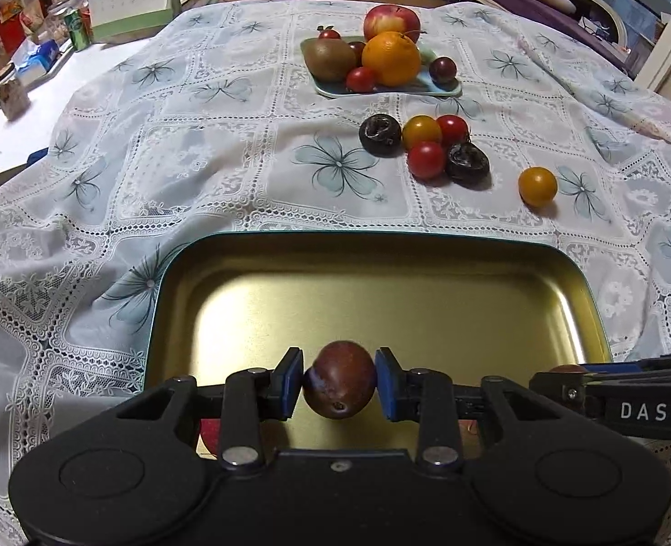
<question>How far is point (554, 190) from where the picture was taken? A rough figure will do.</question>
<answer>Around 10 inches</answer>
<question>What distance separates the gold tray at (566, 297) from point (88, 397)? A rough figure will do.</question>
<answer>Around 14 inches</answer>
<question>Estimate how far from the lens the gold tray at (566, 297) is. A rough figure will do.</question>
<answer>Around 9 inches</answer>
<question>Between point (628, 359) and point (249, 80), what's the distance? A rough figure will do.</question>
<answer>Around 19 inches</answer>
